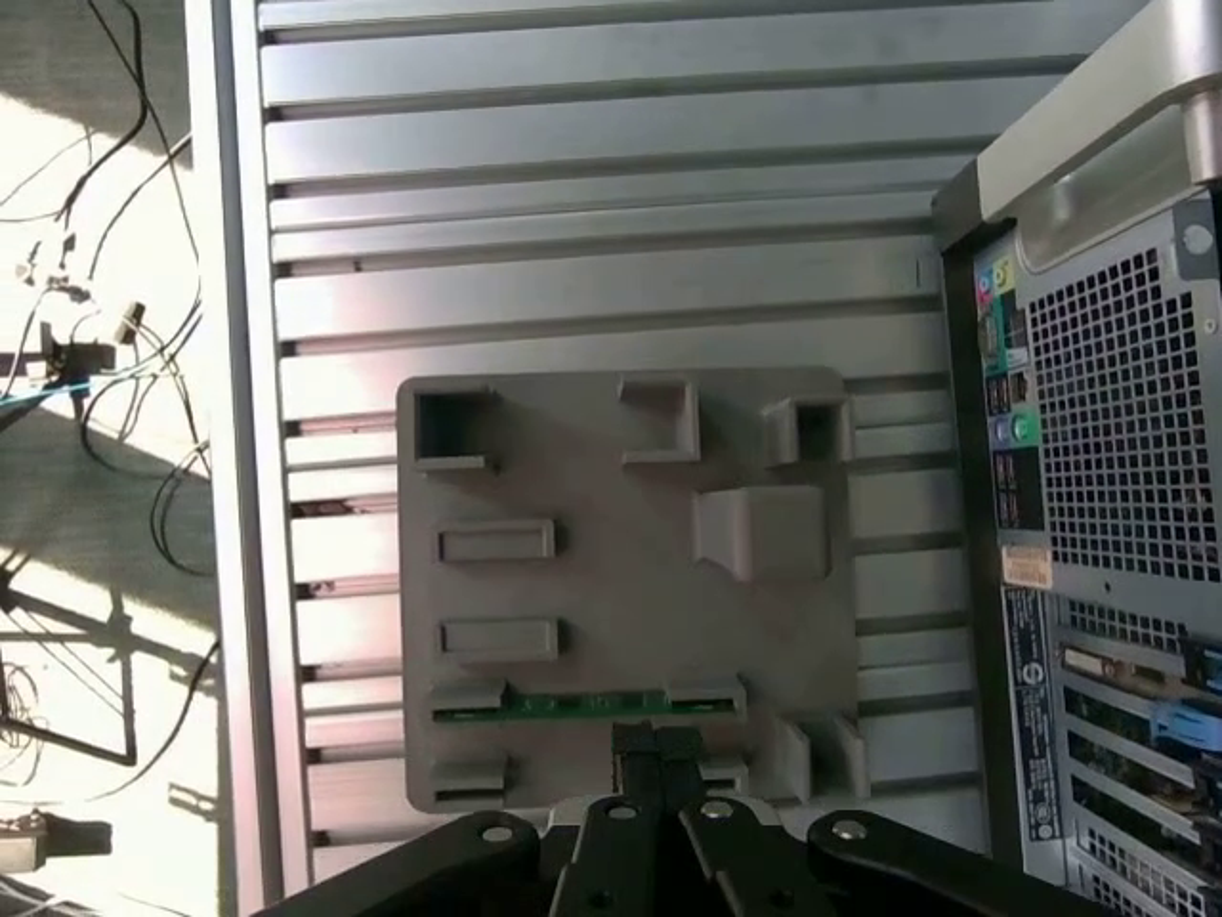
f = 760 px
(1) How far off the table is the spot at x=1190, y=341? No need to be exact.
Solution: Roughly 5 inches
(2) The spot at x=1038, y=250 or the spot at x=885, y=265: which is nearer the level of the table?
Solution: The spot at x=885, y=265
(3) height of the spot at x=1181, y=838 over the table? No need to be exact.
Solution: Roughly 4 inches
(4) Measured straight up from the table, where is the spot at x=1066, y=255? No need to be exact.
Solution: Roughly 3 inches
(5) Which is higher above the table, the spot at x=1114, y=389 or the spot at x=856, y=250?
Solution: The spot at x=1114, y=389
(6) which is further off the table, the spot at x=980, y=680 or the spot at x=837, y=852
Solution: The spot at x=837, y=852
